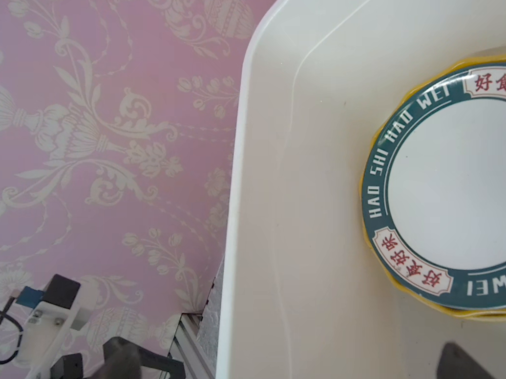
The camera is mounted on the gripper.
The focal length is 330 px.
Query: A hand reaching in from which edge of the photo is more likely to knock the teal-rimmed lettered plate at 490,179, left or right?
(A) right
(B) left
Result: (A) right
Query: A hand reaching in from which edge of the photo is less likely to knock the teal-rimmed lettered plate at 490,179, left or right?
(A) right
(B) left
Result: (B) left
